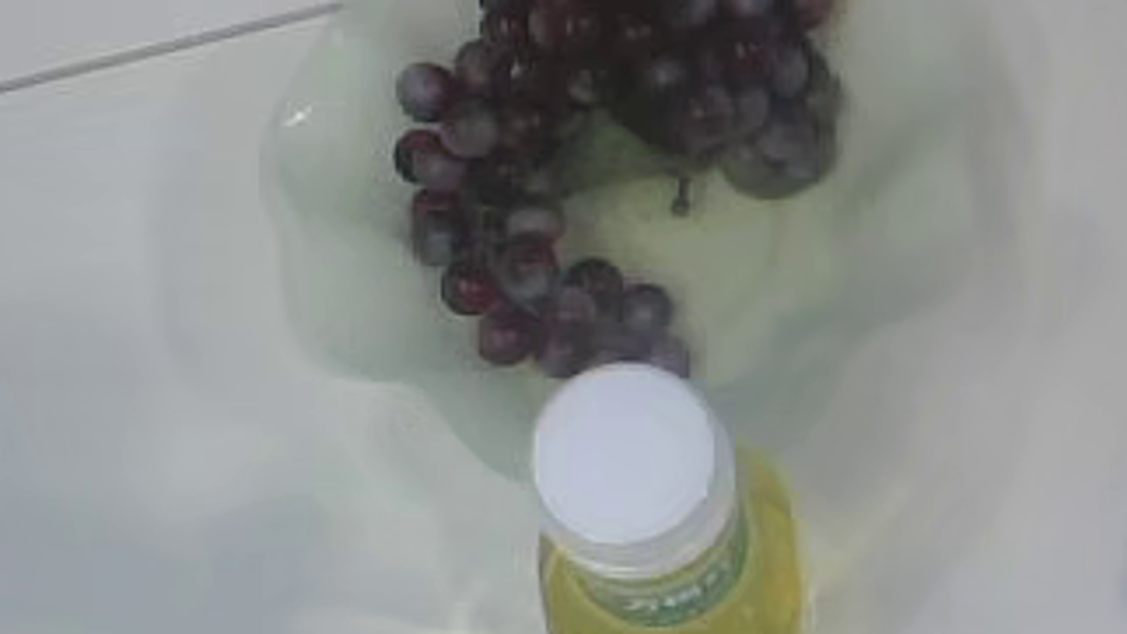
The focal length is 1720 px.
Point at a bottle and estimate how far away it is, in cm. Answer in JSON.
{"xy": [670, 534], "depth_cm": 33.4}
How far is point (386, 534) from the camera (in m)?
0.56
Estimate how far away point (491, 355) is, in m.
0.55
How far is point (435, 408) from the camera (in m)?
0.52
